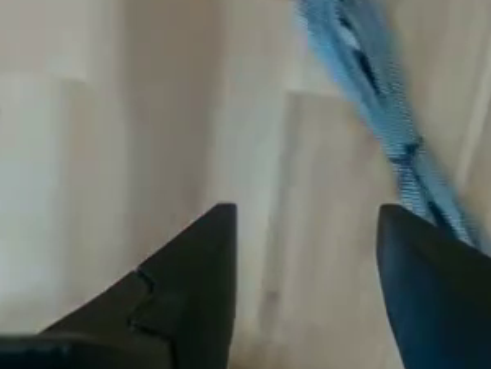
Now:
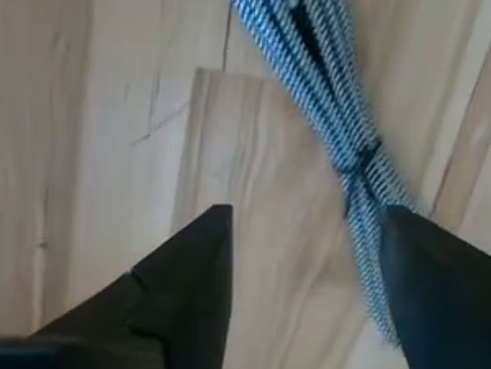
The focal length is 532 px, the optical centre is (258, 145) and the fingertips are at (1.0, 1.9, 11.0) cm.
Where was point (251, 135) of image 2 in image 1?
[329, 137]
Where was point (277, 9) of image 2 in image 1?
[344, 51]
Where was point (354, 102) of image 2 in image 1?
[400, 113]
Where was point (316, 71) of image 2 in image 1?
[372, 92]
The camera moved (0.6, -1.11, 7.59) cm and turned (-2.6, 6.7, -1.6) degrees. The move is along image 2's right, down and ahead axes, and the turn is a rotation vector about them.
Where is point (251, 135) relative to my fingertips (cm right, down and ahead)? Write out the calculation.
Same point in image 1: (329, 137)
Lens distortion: small
Without the rotation = (329, 137) rotated by (2.6, -6.7, 1.6) degrees = (267, 114)
Disparity in y = 114 - 135 = -21 px
Pixels from centre = 114 - 145 = -31 px
Depth = (focal length * move down - pixels from centre * move ahead) / disparity = (532 * (-1.11) - (-31) * 7.59) / (-21) = (-590.52 - (-235.29)) / (-21) = -355.23 / (-21) = 16.9 cm
Right of the camera = (x - centre x) * depth / focal length = (251 - 258) * 16.9 / 532 = -0.2 cm
Down from the camera = (y - centre y) * depth / focal length = (135 - 145) * 16.9 / 532 = -0.3 cm
Offset = (right, down, depth) - fingertips = (-0.2, -0.3, 16.9) - (1.0, 1.9, 11.0) = (-1.2, -2.2, 5.9) cm
Between the fingers? no
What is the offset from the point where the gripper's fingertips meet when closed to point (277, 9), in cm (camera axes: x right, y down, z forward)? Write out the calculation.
Same point in image 1: (344, 51)
Lens distortion: small
Without the rotation = (344, 51) rotated by (2.6, -6.7, 1.6) degrees = (284, 29)
Disparity in y = 29 - 9 = 20 px
Pixels from centre = 29 - 145 = -116 px
Depth = (focal length * move down - pixels from centre * move ahead) / disparity = (532 * (-1.11) - (-116) * 7.59) / 20 = (-590.52 - (-880.44)) / 20 = 289.92 / 20 = 14.5 cm
Right of the camera = (x - centre x) * depth / focal length = (277 - 258) * 14.5 / 532 = 0.5 cm
Down from the camera = (y - centre y) * depth / focal length = (9 - 145) * 14.5 / 532 = -3.7 cm
Offset = (right, down, depth) - fingertips = (0.5, -3.7, 14.5) - (1.0, 1.9, 11.0) = (-0.5, -5.6, 3.5) cm
Between the fingers? no
